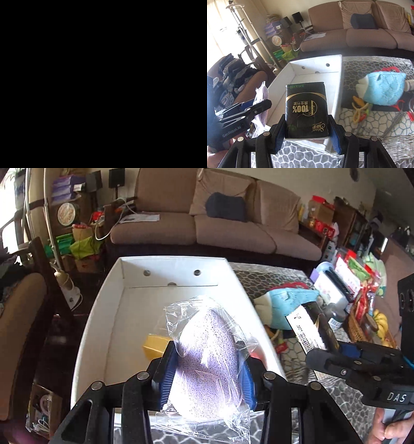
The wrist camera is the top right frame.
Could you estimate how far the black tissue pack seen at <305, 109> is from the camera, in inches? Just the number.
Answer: 4.0
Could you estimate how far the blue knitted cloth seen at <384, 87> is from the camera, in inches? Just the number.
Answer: 9.3
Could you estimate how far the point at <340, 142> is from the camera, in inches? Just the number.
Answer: 2.5
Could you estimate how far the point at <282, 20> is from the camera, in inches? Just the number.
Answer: 57.1
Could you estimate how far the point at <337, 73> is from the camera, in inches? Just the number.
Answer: 18.8
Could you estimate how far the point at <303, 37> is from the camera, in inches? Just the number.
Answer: 49.0
